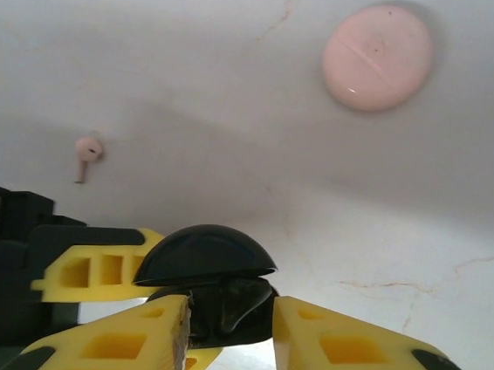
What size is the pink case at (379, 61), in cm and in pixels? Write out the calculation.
Real size ~ 4.8 cm
Endpoints: (341, 23), (412, 94)
Apparent size = sqrt((412 - 341)**2 + (94 - 23)**2) = 100 px
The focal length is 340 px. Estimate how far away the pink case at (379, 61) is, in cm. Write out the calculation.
Distance = focal length * real size / apparent size = 340 * 4.8 / 100 = 16.3 cm
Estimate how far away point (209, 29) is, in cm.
20.7
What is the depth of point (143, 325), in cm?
7.3
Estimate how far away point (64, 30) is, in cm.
24.2
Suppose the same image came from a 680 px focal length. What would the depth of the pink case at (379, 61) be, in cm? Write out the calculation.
Distance = focal length * real size / apparent size = 680 * 4.8 / 100 = 32.6 cm
